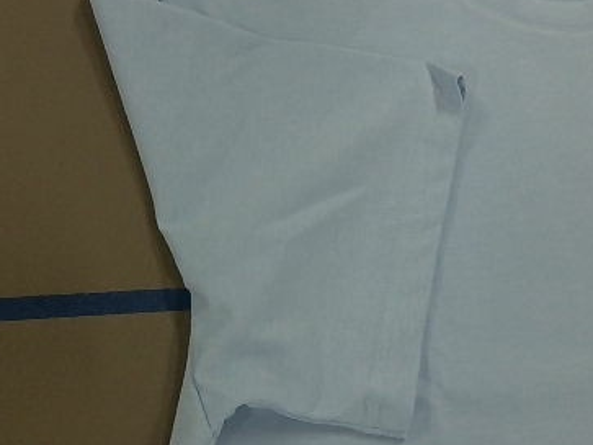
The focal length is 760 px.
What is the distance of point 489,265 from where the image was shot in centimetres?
36.3

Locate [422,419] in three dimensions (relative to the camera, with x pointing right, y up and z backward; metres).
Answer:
(0.055, -0.086, -0.335)

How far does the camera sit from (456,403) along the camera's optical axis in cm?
34.0

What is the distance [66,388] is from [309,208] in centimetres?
13.4

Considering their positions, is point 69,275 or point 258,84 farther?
point 258,84

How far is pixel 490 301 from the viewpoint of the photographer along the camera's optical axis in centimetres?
35.7

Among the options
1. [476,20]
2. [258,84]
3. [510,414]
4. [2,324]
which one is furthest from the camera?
[476,20]

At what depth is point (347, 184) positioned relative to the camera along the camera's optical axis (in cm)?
36.3

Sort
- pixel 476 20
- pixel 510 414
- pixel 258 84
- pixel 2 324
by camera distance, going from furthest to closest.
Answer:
pixel 476 20, pixel 258 84, pixel 510 414, pixel 2 324

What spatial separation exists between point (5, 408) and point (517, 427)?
0.22 metres

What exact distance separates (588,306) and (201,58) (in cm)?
22.1

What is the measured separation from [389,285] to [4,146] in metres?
0.19

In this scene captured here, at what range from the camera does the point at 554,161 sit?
38.8 centimetres

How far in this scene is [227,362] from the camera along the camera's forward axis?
322 mm

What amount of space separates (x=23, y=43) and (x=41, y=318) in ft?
0.44

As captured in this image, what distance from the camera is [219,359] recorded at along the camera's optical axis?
0.32 metres

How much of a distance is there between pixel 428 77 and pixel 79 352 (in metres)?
0.22

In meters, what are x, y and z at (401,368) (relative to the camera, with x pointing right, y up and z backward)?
(0.046, -0.064, -0.336)

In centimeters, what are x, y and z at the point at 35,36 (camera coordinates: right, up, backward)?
(-12.6, 9.0, -36.2)

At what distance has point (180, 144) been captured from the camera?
1.161 ft

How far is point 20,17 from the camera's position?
1.192 ft

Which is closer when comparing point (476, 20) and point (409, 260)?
point (409, 260)

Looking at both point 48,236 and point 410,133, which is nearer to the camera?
point 48,236
